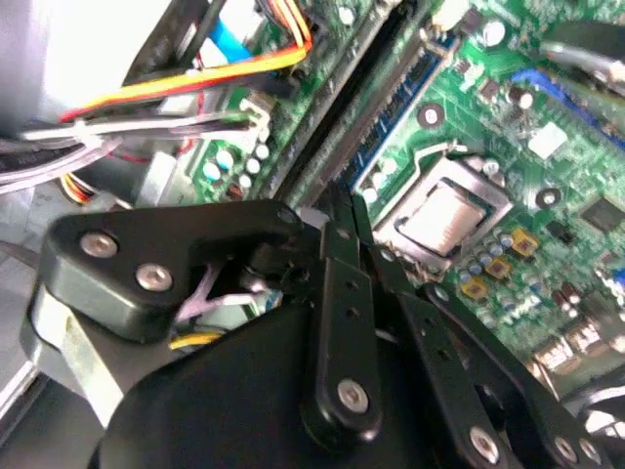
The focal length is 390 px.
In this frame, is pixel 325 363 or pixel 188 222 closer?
pixel 325 363

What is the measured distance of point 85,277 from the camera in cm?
6.9

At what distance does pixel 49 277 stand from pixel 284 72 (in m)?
0.109

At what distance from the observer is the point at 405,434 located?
2.84 inches

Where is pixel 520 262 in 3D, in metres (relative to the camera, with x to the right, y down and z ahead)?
(0.116, 0.017, 0.212)

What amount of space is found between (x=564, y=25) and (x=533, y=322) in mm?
176

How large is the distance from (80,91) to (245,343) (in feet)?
0.594

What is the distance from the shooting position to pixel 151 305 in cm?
7.0

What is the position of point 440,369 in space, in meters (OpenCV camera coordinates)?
(0.028, 0.029, 0.082)

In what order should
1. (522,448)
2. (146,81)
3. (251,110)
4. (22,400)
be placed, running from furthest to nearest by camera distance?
(22,400) → (251,110) → (146,81) → (522,448)

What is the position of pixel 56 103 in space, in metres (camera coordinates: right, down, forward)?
(-0.131, -0.066, 0.196)

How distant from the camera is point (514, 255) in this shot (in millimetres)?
210

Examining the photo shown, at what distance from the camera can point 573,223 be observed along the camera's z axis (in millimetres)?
197

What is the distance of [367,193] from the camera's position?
0.195 metres

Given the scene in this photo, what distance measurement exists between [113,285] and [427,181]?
0.150 meters

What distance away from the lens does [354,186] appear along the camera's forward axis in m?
0.191

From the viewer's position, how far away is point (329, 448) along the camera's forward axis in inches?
2.45

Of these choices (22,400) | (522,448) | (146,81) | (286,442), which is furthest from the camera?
(22,400)

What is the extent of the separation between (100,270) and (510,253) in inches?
7.93

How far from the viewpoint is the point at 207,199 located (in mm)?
203

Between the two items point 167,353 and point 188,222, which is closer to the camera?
point 167,353

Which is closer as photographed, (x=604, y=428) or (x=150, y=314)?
(x=150, y=314)
